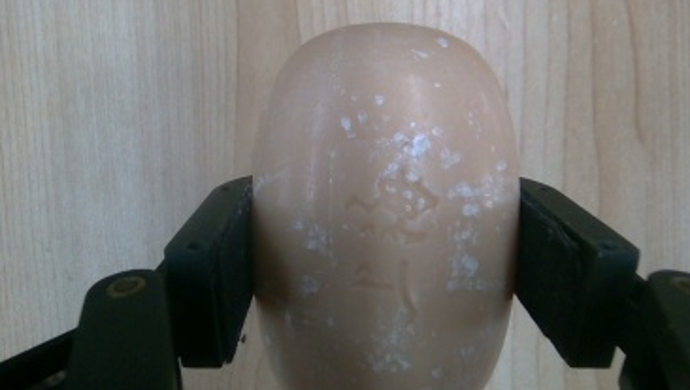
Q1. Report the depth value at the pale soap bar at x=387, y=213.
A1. 67 mm.

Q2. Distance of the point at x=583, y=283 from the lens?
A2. 67 mm.

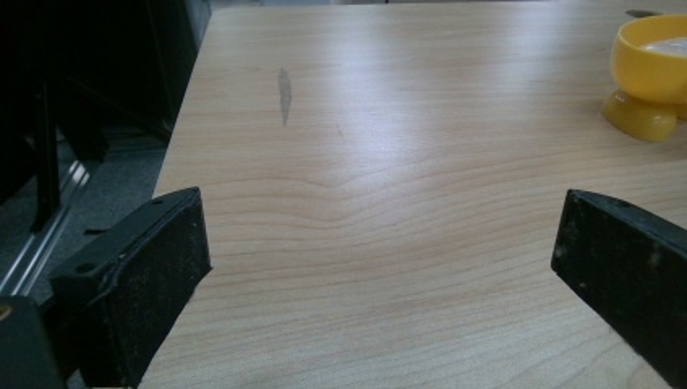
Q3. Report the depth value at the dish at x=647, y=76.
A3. 229 mm.

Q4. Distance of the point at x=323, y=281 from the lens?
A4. 171 mm.

